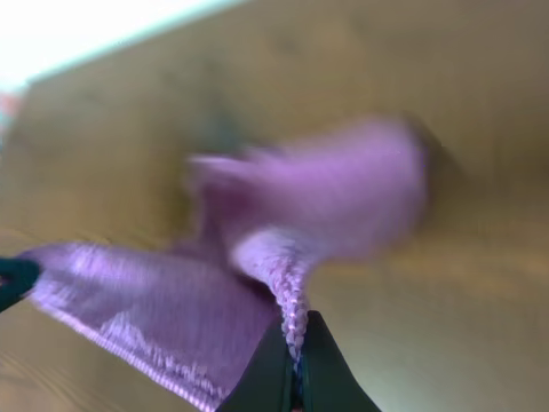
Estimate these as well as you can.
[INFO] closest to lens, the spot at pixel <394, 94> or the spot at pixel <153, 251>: The spot at pixel <394, 94>.
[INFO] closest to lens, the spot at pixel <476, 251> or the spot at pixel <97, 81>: The spot at pixel <476, 251>.
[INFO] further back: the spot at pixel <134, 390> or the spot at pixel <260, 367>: The spot at pixel <134, 390>.
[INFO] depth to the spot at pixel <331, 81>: 13.3 inches.
